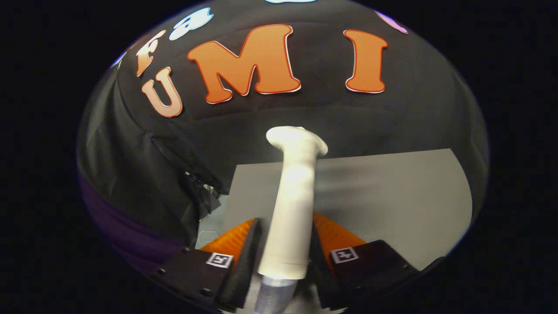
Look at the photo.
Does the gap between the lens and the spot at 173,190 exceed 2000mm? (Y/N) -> N
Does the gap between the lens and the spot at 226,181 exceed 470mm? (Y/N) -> Y
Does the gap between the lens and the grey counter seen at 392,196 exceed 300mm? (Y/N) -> N
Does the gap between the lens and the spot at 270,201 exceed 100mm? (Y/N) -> Y
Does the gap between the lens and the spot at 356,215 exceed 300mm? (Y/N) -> N
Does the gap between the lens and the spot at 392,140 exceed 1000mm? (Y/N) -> N
